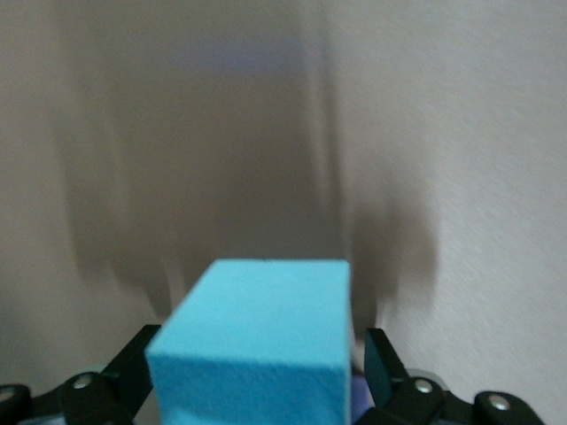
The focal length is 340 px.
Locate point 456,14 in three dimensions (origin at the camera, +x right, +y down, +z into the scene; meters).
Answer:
(0.054, -0.064, 0.108)

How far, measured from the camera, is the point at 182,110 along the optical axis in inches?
5.28

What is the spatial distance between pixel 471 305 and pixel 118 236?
15.6 centimetres

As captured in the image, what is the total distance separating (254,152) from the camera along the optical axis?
134mm

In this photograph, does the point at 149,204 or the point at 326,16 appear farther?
the point at 149,204

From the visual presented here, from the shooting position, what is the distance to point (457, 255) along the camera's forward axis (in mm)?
131

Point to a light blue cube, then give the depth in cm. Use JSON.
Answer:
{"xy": [255, 346], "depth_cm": 9.4}

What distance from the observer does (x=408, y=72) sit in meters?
0.12

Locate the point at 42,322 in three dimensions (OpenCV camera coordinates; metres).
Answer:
(-0.133, 0.058, 0.186)

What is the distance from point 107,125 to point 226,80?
0.06 meters

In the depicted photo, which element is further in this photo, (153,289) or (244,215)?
(153,289)

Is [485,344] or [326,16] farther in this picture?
[485,344]

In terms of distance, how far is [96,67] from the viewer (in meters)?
0.14

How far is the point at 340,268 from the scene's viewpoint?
136mm

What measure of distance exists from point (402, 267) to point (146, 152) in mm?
115

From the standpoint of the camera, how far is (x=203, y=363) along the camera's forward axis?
0.09m

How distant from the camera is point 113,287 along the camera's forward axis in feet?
0.55

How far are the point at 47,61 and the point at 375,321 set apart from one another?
0.569ft
